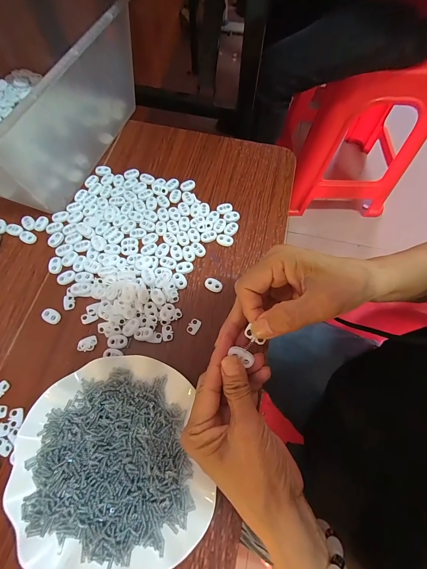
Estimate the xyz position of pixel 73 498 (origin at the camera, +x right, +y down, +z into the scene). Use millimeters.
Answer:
(-125, 191, 241)

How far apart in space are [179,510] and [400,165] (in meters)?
1.01

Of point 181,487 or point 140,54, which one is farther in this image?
point 140,54

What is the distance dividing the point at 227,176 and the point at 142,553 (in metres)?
0.44

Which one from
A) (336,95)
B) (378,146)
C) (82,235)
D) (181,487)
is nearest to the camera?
(181,487)

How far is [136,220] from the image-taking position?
0.37 m

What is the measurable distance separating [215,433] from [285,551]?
79mm

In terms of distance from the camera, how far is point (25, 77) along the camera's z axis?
0.47 meters

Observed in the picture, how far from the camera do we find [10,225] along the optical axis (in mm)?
365

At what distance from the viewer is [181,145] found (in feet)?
1.42

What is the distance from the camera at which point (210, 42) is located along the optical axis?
1.470 feet

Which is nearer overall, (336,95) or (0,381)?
(0,381)

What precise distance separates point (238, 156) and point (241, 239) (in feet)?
0.51

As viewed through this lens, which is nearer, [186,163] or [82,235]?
[82,235]

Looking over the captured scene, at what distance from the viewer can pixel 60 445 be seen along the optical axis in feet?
0.85

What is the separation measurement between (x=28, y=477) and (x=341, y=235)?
1.02 meters

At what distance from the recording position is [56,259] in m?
0.35

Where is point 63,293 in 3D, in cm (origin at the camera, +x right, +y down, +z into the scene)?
(-18.6, 1.0, 33.5)

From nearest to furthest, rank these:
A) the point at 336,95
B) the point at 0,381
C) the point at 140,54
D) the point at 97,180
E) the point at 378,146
1. the point at 0,381
2. the point at 97,180
3. the point at 336,95
4. the point at 378,146
5. the point at 140,54

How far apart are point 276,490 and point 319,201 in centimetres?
100.3

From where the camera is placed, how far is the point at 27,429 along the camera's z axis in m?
0.26

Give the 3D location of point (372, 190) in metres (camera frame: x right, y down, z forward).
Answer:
(0.523, -0.309, 0.892)

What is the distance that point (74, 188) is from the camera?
0.39 metres
